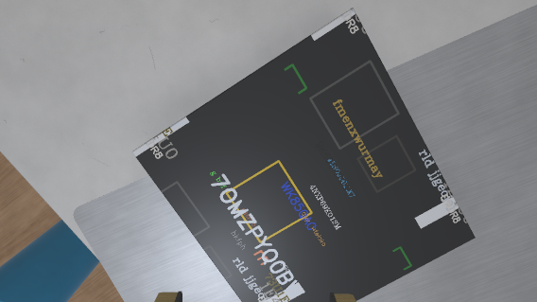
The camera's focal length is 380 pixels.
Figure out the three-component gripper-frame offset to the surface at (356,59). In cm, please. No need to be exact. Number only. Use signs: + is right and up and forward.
[8, 8, 19]
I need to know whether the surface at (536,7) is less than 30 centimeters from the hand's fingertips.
No.
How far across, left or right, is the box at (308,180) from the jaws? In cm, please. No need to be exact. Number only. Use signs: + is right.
4
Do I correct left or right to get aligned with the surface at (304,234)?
right
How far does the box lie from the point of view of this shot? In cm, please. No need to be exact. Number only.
32
